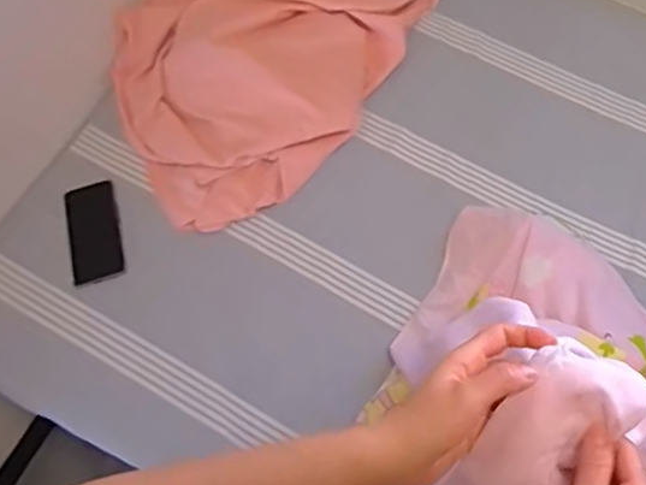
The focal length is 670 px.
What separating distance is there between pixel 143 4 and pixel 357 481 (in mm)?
964

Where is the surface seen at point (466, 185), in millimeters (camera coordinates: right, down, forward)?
(236, -93, 1059)

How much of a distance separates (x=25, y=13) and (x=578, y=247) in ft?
2.472

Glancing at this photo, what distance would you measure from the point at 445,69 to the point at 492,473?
0.811 metres

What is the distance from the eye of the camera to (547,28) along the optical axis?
123.1 centimetres

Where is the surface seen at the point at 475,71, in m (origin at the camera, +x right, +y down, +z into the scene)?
(0.266, -0.295, 1.106)

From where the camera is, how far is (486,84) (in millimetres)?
1113

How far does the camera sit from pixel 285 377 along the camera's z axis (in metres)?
1.094

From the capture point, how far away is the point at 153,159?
1.109 meters

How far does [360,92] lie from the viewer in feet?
3.599

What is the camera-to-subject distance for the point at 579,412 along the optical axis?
1.371 ft

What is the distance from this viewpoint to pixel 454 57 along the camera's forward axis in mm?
1102

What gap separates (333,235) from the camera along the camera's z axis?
130.2 centimetres

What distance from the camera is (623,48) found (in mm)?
1199

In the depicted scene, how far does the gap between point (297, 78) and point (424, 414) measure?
0.785m

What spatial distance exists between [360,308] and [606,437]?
0.645m

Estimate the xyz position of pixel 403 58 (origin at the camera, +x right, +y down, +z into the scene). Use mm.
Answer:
(141, -314, 1111)

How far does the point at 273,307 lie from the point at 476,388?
710mm
